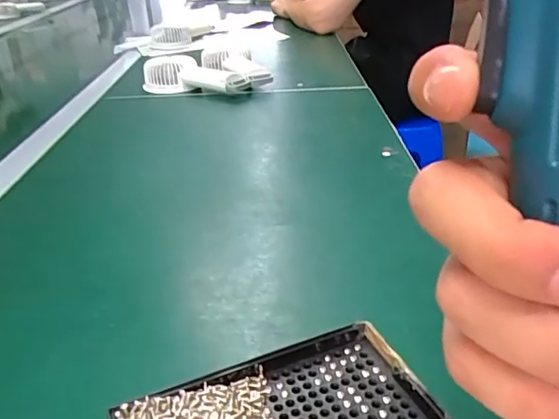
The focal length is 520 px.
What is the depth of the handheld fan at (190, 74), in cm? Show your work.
Endpoints: (144, 79), (248, 79)
Actual span: about 15.5 cm
Span in pixels = 248 - 144 = 104 px
Distance = focal length * actual span / span in pixels = 520 * 15.5 / 104 = 77.5 cm
